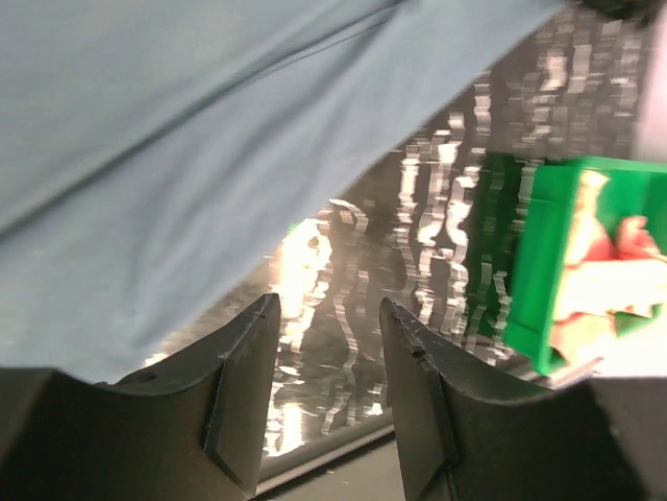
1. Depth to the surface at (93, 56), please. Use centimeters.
About 20.4 cm from the camera.
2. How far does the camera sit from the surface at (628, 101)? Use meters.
0.559 m or so.
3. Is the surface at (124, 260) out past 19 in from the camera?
no
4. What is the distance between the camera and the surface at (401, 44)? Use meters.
Somewhere near 0.303 m.
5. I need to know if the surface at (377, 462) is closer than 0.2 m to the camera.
no
